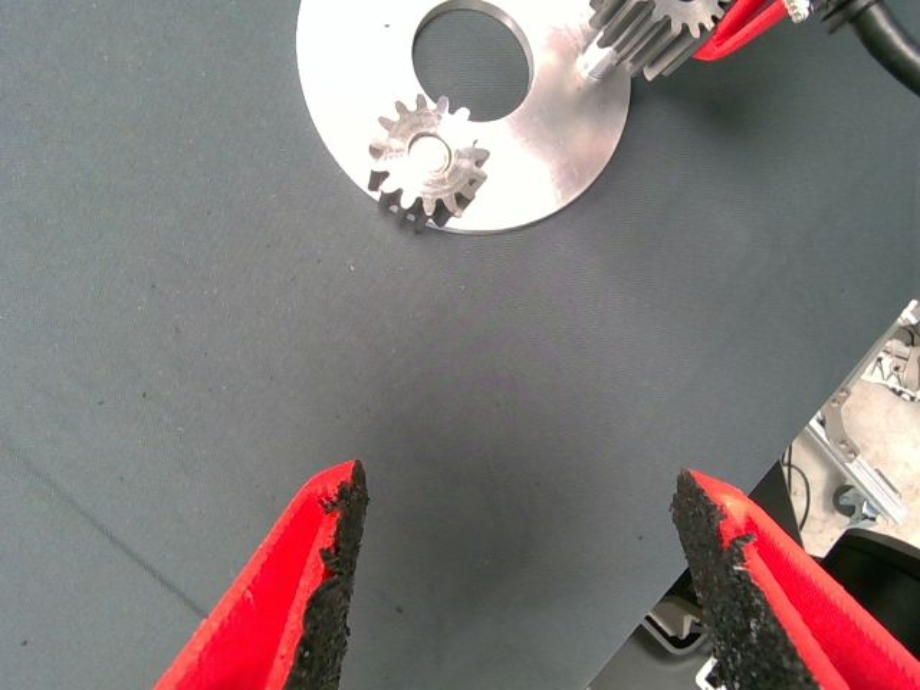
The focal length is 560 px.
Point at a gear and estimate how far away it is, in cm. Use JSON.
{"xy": [426, 176], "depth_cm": 20.2}
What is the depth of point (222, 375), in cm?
20.6
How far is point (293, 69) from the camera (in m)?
0.213
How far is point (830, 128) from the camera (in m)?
0.268
